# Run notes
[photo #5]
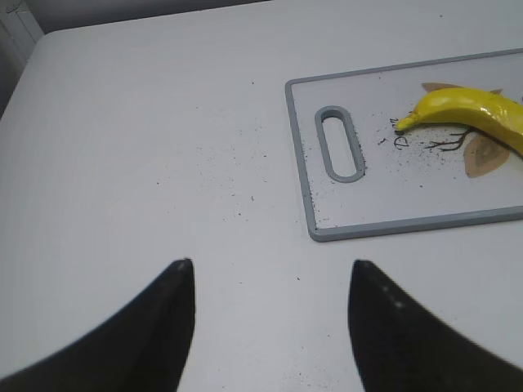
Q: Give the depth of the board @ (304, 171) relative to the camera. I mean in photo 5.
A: about 41.6 cm
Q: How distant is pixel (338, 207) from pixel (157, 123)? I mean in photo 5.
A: about 24.6 cm
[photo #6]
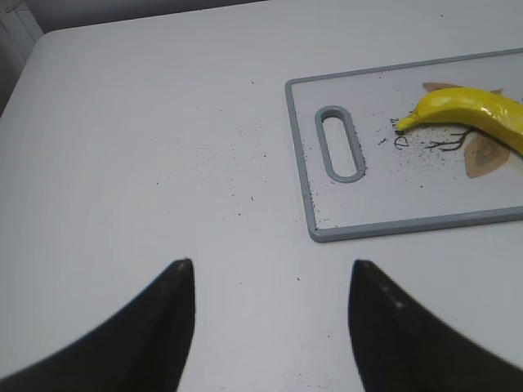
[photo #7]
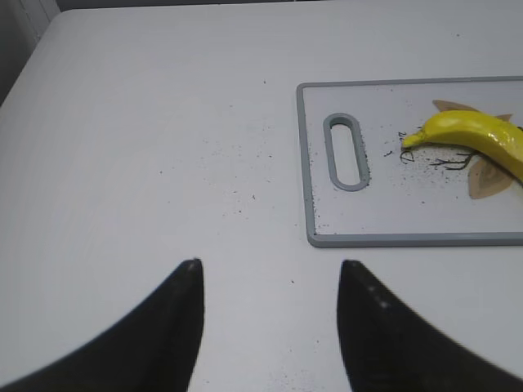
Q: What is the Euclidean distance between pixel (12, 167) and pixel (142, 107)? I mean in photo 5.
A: about 16.4 cm
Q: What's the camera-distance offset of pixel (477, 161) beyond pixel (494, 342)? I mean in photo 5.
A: about 9.4 cm
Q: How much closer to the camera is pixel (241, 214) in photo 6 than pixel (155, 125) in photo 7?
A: 8.0 cm
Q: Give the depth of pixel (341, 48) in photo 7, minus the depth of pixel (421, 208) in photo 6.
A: 18.2 cm
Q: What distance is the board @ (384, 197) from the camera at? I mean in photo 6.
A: about 38.5 cm
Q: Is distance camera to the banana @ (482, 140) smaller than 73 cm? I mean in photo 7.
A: yep
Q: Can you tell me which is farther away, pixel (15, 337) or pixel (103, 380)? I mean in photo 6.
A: pixel (15, 337)
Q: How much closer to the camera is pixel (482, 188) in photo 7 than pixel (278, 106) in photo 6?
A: 8.6 cm
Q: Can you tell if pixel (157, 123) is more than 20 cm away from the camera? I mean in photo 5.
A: yep
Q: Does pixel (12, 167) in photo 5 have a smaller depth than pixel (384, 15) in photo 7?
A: yep
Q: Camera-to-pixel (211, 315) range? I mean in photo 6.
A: about 34.0 cm
